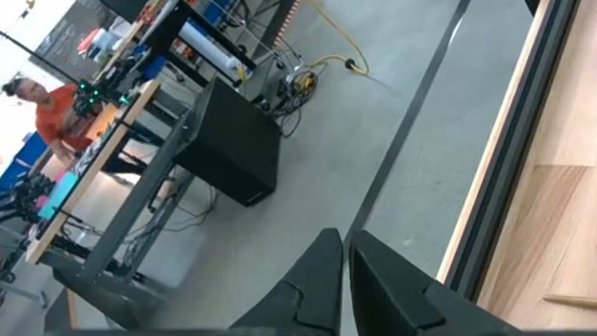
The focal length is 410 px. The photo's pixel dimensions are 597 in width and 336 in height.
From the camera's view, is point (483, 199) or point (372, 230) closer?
point (483, 199)

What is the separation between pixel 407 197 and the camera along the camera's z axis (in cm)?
162.0

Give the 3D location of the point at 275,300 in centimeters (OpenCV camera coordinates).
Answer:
(-0.4, 2.2, 6.6)

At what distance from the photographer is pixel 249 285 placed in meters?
2.066

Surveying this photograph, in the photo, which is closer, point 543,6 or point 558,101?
point 558,101

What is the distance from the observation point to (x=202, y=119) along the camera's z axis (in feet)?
7.353

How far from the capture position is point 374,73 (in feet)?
7.708

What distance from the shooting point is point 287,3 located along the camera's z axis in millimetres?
4153

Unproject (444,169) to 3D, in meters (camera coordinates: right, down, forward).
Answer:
(0.570, 0.006, 1.569)

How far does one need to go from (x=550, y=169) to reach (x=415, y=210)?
1.277 meters

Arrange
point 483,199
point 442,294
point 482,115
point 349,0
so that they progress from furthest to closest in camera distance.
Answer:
point 349,0, point 482,115, point 483,199, point 442,294

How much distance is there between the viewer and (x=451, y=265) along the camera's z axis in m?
0.319

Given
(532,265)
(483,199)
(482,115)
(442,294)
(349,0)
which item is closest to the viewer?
(442,294)

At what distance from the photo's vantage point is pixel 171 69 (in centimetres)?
345.8

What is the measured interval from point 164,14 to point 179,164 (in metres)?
1.299

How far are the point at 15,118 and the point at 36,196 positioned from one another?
5.606 feet

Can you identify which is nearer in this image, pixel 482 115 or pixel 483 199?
pixel 483 199

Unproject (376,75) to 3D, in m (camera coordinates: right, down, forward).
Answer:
(0.447, -0.527, 2.310)

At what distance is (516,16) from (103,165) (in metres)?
2.308

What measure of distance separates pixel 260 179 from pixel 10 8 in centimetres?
333.9

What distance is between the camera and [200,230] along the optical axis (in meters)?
2.856

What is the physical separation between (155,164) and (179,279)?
31.90 inches

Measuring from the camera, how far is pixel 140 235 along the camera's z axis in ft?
9.089
